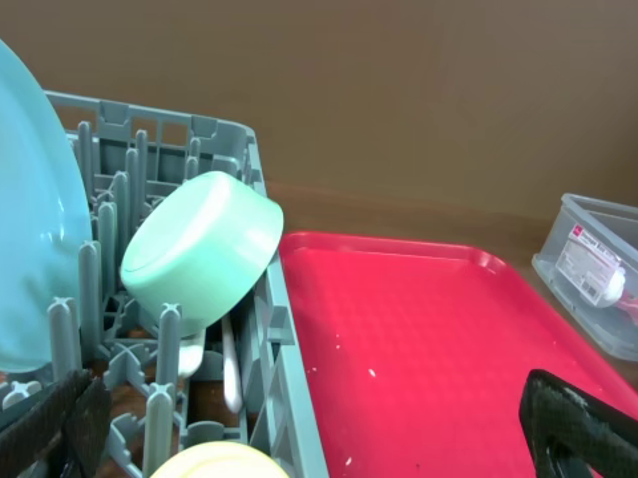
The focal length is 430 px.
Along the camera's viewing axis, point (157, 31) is 50 cm out.
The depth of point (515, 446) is 31 cm.
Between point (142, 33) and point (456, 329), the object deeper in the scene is point (142, 33).
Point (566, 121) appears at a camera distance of 65 cm.
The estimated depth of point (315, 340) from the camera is 35 cm.
